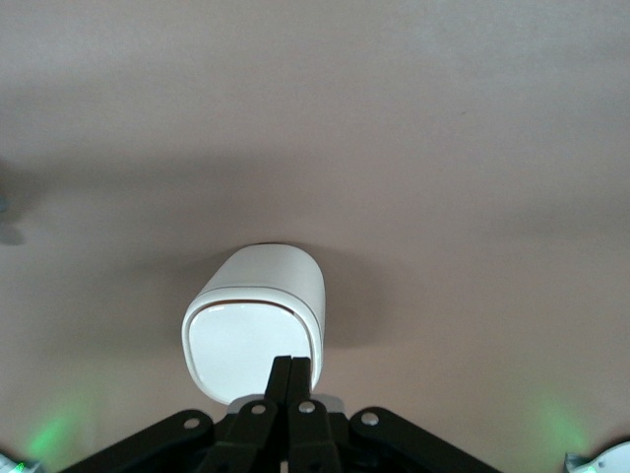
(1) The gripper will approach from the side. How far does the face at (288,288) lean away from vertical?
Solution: 4 deg
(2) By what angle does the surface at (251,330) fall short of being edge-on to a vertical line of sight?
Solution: 88 deg
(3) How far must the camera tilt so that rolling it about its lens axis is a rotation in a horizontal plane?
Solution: 23 deg
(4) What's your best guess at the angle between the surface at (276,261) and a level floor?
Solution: 85 deg
